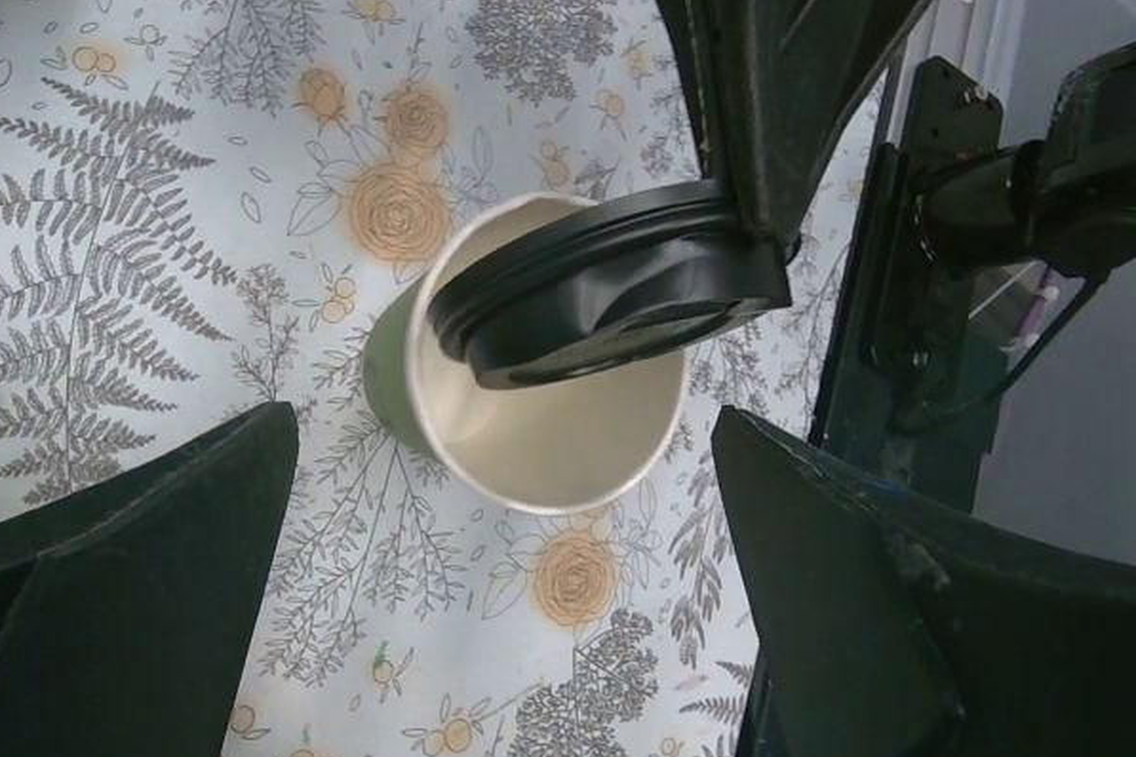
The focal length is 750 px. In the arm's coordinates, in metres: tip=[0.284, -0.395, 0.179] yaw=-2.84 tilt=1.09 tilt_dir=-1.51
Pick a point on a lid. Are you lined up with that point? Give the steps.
Lid: pixel (602, 280)
Where the gripper would land if lowered straight down: (432, 430)
Error right in the image ~ 0.015 m
Error up in the image ~ 0.028 m
Image right, in the arm's axes = (cos(yaw), sin(yaw)) = (cos(-2.84), sin(-2.84)) = (-0.955, -0.297)
Image up, in the arm's axes = (-sin(yaw), cos(yaw)) = (0.297, -0.955)
Move = error right * image right + error up * image up = 0.015 * (-0.955, -0.297) + 0.028 * (0.297, -0.955) = (-0.006, -0.031) m
New position = tip + move = (0.284, -0.395) + (-0.006, -0.031) = (0.278, -0.426) m
Length of the move = sqrt((-0.006)**2 + (-0.031)**2) = 0.032 m
Lined up (within 0.02 m)? 0.032 >= 0.02, so no
